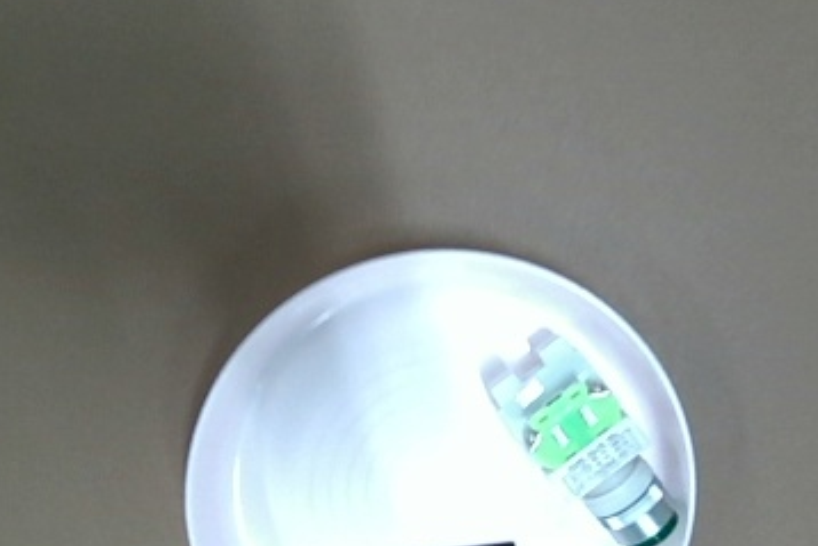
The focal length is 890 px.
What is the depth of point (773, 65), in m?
0.32
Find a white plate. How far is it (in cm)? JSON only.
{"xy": [353, 439], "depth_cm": 32.6}
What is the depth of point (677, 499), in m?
0.33
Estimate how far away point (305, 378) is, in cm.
31.8
